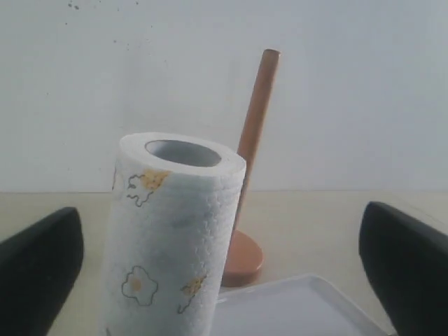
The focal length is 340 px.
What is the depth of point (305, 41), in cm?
70.9
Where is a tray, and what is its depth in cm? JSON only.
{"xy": [302, 306], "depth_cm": 46.9}
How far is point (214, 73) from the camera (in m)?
0.657
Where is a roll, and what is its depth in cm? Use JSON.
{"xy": [178, 183], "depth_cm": 18.2}
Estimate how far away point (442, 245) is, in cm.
8.8
